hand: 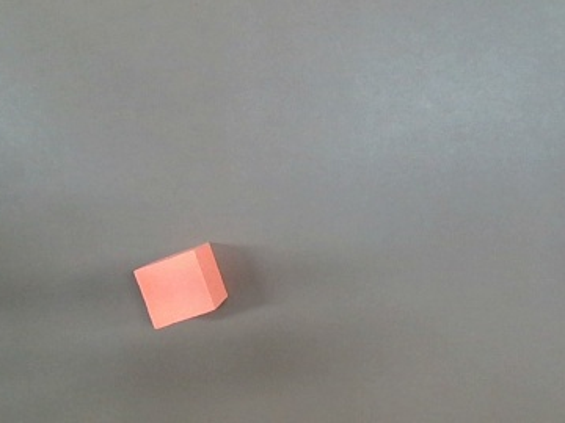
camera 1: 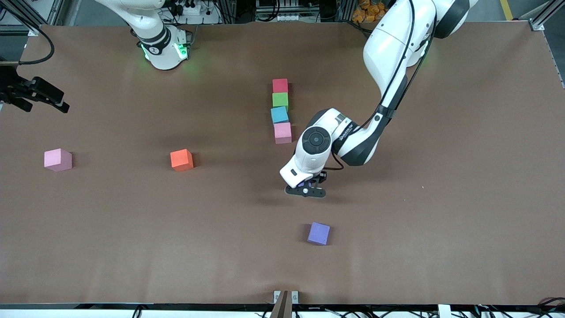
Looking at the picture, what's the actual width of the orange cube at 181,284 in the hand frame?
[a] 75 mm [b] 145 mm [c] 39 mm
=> [a]
